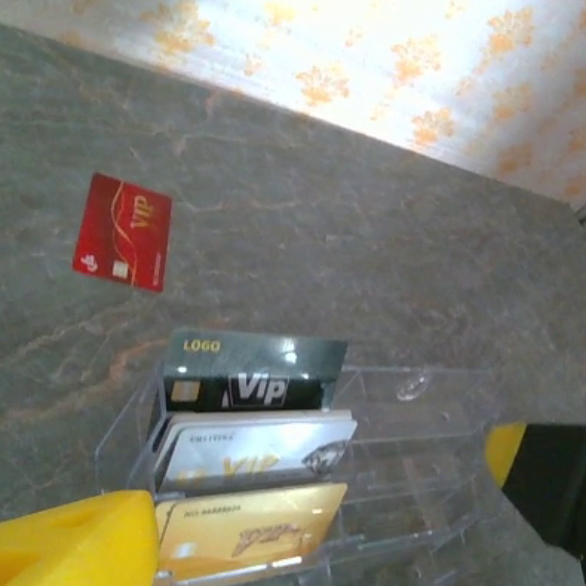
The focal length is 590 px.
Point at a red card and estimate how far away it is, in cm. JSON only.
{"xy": [125, 224], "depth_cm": 38.0}
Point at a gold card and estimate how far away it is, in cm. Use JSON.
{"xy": [241, 530], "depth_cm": 25.3}
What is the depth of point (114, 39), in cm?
46.2
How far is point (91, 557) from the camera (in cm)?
7.5
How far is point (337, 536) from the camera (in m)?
0.342
